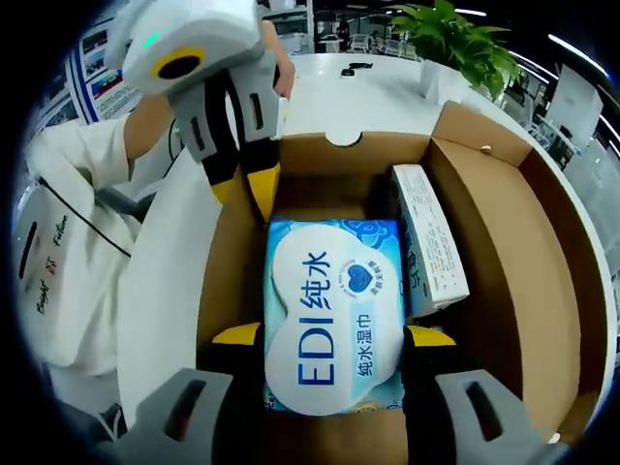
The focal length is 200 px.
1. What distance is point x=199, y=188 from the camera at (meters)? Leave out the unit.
0.252
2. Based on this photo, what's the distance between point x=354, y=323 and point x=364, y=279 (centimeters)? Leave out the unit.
2.5
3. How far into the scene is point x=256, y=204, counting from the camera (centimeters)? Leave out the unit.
15.6
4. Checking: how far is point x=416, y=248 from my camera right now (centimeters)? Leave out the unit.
12.3
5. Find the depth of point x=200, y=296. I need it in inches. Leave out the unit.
6.7
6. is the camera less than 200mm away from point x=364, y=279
Yes
